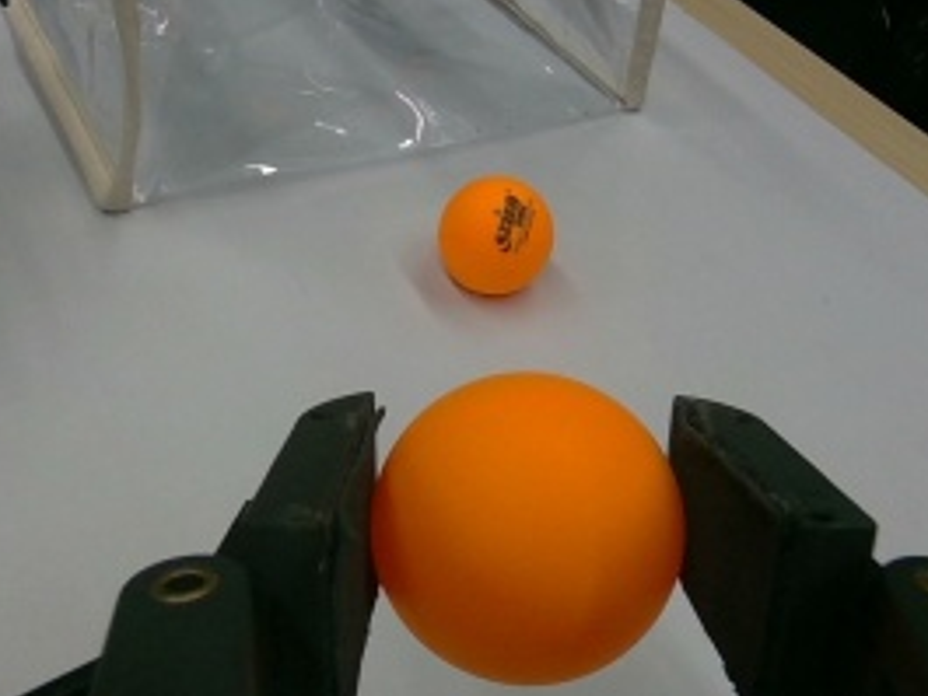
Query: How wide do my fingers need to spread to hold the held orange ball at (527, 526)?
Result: about 3.6 cm
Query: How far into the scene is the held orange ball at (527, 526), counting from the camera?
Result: about 7.9 cm
